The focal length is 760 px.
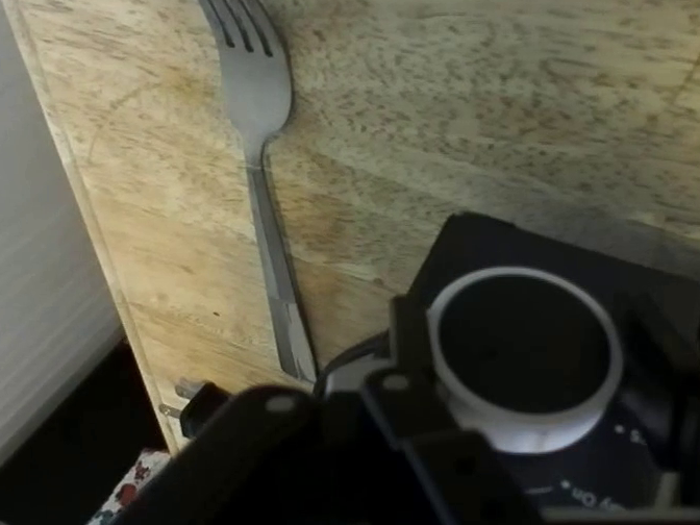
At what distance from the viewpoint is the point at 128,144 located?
30.5 centimetres

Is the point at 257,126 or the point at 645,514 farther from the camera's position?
the point at 257,126

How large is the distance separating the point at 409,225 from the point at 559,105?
0.244 feet

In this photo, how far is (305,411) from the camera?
0.383 feet

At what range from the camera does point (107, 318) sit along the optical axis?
2.098 m

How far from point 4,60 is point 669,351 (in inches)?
65.13

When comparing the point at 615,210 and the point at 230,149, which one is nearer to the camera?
the point at 615,210

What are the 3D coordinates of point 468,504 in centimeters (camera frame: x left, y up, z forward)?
(-1.4, -2.8, 8.9)

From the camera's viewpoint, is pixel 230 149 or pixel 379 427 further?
pixel 230 149

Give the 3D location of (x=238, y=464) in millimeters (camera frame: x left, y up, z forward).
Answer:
(15, -27, 105)

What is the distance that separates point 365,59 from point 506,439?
0.122 meters

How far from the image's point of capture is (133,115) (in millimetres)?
291

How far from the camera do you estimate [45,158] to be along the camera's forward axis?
67.92 inches

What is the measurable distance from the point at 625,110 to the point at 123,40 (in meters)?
0.171

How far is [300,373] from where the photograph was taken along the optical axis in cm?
35.2

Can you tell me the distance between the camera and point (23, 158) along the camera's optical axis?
1.674 m

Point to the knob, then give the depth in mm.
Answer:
[526,358], 161 mm

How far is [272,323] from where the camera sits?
341 millimetres
